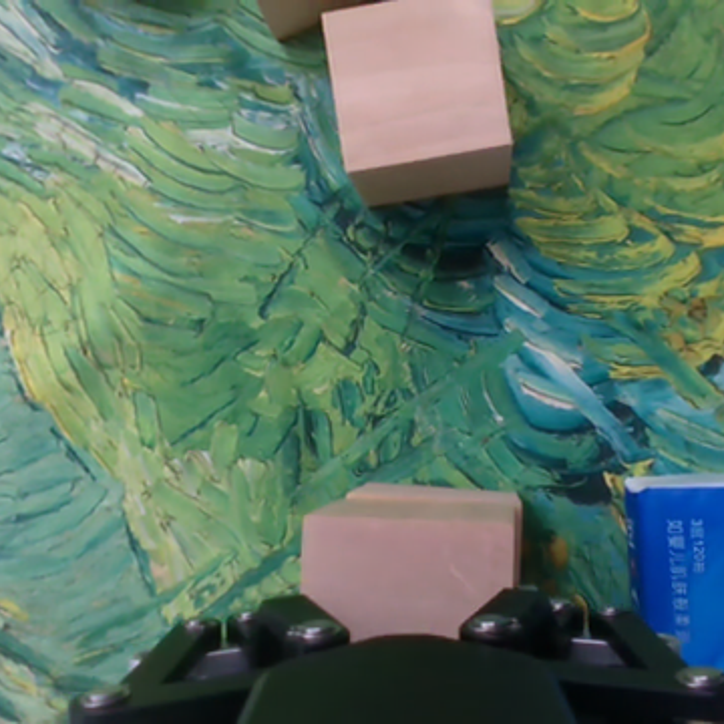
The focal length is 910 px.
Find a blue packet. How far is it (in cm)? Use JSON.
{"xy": [706, 519], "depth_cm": 31.4}
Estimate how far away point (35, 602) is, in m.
0.37
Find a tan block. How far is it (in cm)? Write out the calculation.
Pixel: (417, 71)
Edge pixels: (335, 110), (503, 85)
Apparent size = √((503 − 335)² + (110 − 85)²) = 170 px
True size ≈ 6.0 cm
Depth = focal length × true size / apparent size = 910 × 6.0 / 170 = 32.1 cm
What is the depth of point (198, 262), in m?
0.38
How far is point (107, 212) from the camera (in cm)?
38.4
